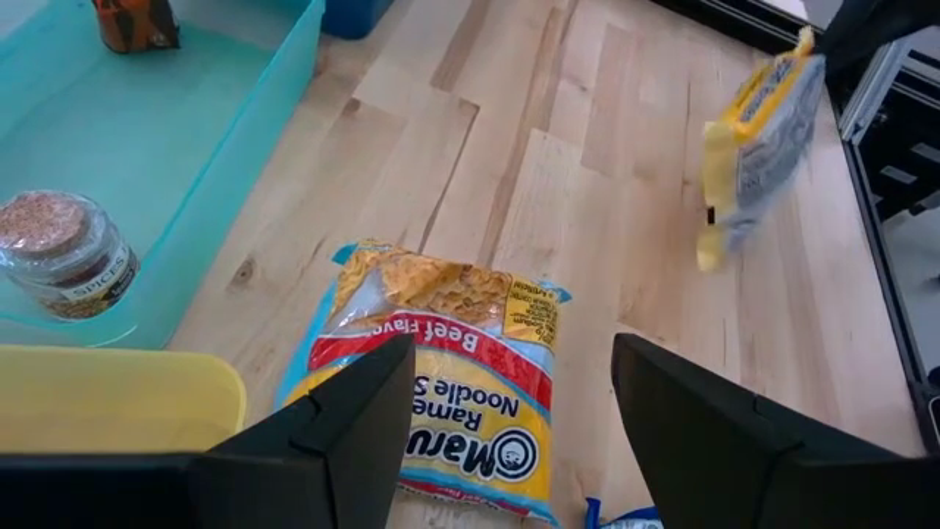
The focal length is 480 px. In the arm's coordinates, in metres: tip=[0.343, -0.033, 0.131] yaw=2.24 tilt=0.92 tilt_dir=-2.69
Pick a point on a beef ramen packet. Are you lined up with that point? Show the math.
Beef ramen packet: pixel (434, 390)
Going straight down, the gripper lands at: (431, 441)
Offset right in the picture ~ -0.002 m
Offset up in the picture ~ 0.019 m
Picture right, in the arm's axes = (cos(yaw), sin(yaw)) = (cos(2.24), sin(2.24)) = (-0.620, 0.784)
Picture up, in the arm's axes = (-sin(yaw), cos(yaw)) = (-0.784, -0.620)
Move = offset right * picture right + offset up * picture up = -0.002 * (-0.620, 0.784) + 0.019 * (-0.784, -0.620) = (-0.014, -0.013) m
Goal = tip + move = (0.343, -0.033) + (-0.014, -0.013) = (0.329, -0.046) m
Distance to move = sqrt((-0.014)**2 + (-0.013)**2) = 0.019 m
Lined up (within 0.02 m)? 0.019 < 0.02, so yes
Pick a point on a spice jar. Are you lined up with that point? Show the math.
Spice jar: pixel (66, 257)
Going straight down, the gripper lands at: (431, 441)
Offset right in the picture ~ -0.148 m
Offset up in the picture ~ 0.057 m
Picture right, in the arm's axes = (cos(yaw), sin(yaw)) = (cos(2.24), sin(2.24)) = (-0.620, 0.784)
Picture up, in the arm's axes = (-sin(yaw), cos(yaw)) = (-0.784, -0.620)
Move = offset right * picture right + offset up * picture up = -0.148 * (-0.620, 0.784) + 0.057 * (-0.784, -0.620) = (0.047, -0.151) m
Goal = tip + move = (0.343, -0.033) + (0.047, -0.151) = (0.390, -0.184) m
Distance to move = sqrt(0.047**2 + (-0.151)**2) = 0.158 m
Lined up (within 0.02 m)? 0.158 >= 0.02, so no
